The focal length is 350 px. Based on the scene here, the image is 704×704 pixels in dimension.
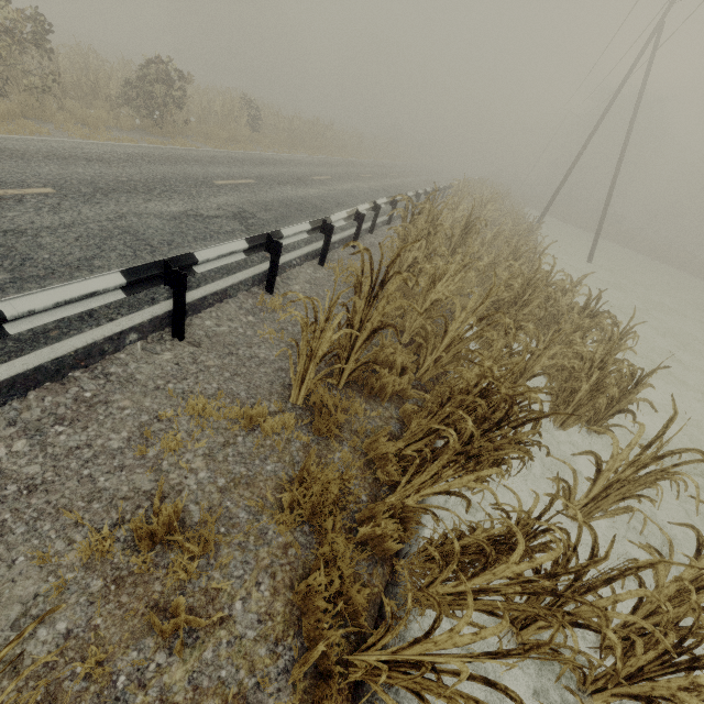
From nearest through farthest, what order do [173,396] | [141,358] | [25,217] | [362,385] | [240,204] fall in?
[173,396]
[141,358]
[362,385]
[25,217]
[240,204]

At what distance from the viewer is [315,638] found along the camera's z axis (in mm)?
2266

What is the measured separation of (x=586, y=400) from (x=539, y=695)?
3.82 m

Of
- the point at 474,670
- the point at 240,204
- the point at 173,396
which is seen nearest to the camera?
the point at 474,670

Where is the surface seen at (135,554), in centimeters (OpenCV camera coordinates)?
(-149, 140, 242)

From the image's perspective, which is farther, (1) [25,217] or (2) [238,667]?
(1) [25,217]

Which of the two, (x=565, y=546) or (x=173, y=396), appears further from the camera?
(x=173, y=396)

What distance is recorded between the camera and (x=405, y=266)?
271 inches

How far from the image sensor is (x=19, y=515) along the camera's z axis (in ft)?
7.89

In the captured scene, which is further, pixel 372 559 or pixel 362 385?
pixel 362 385

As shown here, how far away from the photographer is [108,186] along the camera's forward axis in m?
6.96

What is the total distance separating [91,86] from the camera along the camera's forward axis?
42.9ft

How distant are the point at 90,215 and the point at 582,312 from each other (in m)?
9.27

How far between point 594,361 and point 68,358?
6.76 m

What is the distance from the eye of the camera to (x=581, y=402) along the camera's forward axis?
5461 mm

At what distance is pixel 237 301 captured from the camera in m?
5.39

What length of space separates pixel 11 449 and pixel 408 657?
3217 millimetres

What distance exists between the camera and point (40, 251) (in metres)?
4.55

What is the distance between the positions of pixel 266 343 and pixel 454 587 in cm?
346

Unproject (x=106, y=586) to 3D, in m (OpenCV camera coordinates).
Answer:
(-1.56, 1.49, 2.24)
